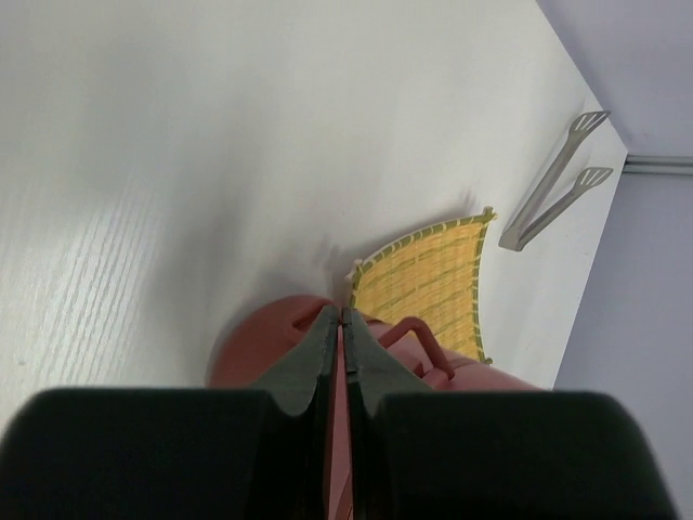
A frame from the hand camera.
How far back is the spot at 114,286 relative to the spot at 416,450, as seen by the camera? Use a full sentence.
The difference in camera distance, the spot at 114,286 minus the spot at 416,450, is 225 mm.
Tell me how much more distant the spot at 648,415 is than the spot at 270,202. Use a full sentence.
The spot at 648,415 is farther from the camera than the spot at 270,202 by 445 mm.
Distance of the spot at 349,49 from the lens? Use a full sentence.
From where the picture was taken, the spot at 349,49 is about 332 mm away.
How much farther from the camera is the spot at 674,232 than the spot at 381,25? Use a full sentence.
Relative to the camera, the spot at 674,232 is deeper than the spot at 381,25 by 439 mm.
